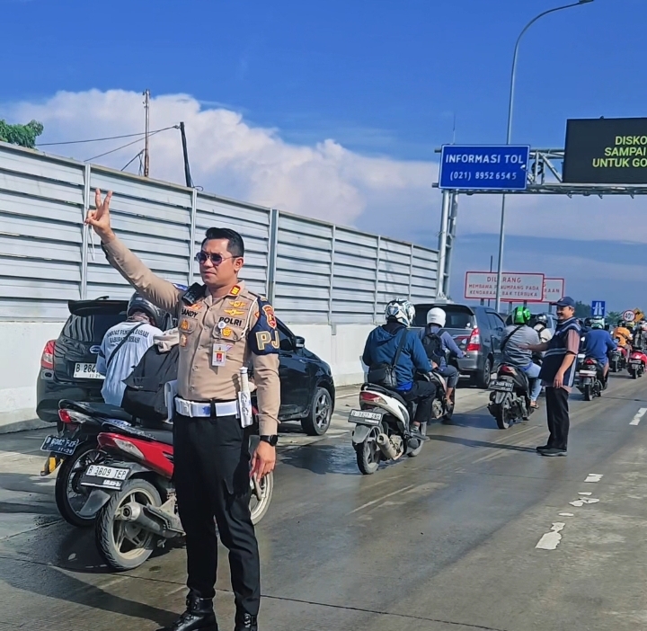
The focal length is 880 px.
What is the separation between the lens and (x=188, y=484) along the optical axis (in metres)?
4.45

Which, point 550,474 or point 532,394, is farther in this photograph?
point 532,394

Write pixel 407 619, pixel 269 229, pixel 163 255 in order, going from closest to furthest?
pixel 407 619 → pixel 163 255 → pixel 269 229

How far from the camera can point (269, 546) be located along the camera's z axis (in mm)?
6297

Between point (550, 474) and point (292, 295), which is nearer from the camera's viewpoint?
point (550, 474)

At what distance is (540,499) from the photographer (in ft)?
26.6

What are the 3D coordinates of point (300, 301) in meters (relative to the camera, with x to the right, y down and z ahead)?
(-0.46, -0.28, 17.66)

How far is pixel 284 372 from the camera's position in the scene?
34.7ft

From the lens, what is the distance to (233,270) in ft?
14.8

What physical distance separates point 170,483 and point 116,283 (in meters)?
7.05

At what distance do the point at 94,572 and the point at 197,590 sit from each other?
4.47 feet

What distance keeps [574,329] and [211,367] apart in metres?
7.02

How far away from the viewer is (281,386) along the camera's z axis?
34.5 ft

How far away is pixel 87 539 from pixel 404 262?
55.8ft

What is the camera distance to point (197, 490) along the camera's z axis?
4465 millimetres

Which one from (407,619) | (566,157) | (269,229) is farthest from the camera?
(566,157)

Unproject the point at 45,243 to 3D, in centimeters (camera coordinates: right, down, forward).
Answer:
(-362, -94, 1145)

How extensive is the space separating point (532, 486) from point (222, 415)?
5.19 metres

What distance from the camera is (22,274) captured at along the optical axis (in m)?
11.2

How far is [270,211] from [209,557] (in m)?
12.5

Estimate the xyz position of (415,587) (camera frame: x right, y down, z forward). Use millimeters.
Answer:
(569, 1679, 5430)

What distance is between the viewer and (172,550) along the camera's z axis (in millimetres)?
6160

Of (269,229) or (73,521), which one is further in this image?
(269,229)
